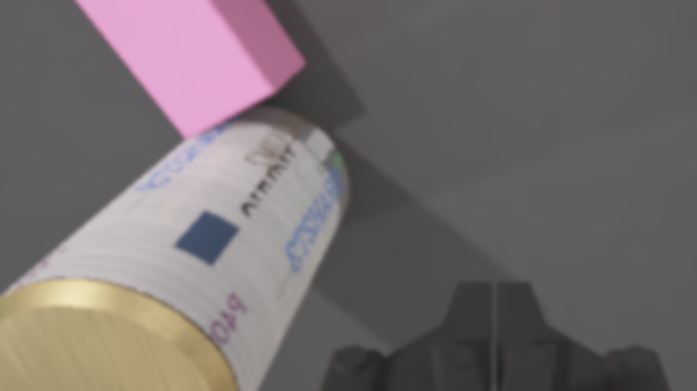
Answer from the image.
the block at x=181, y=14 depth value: 21 cm
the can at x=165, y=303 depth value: 16 cm
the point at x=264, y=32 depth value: 23 cm
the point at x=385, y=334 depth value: 31 cm
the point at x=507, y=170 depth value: 25 cm
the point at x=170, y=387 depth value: 17 cm
